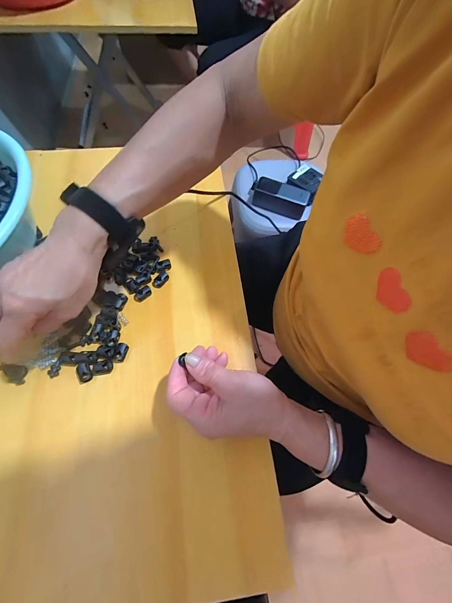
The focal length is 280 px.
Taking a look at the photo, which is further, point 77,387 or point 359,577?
point 359,577

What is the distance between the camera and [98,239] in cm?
24.7

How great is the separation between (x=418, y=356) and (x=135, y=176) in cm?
26.2

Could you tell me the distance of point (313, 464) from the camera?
0.247 m

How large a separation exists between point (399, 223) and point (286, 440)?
0.636 feet

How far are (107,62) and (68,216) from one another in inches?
55.75

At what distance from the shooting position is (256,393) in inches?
9.69

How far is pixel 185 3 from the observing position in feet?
3.061

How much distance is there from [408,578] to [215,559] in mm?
691

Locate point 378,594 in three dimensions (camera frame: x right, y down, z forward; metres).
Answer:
(0.331, 0.639, 0.618)

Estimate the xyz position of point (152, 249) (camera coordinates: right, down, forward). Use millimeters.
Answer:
(-105, -74, 400)

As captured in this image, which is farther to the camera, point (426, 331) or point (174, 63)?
point (174, 63)

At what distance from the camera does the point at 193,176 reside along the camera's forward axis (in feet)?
0.966

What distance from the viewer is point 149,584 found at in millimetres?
239

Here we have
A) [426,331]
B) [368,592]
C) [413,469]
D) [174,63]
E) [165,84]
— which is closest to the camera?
[426,331]

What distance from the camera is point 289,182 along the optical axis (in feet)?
2.376

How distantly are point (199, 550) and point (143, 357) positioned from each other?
0.191 m

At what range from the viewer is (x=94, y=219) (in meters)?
0.240

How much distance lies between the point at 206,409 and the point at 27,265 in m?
0.198

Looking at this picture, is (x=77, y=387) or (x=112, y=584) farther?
(x=77, y=387)

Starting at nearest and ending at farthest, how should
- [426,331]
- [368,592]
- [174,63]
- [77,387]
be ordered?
[426,331] → [77,387] → [368,592] → [174,63]

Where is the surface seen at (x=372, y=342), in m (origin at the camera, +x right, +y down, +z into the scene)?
(0.110, 0.031, 0.213)

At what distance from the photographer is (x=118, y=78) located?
52.36 inches
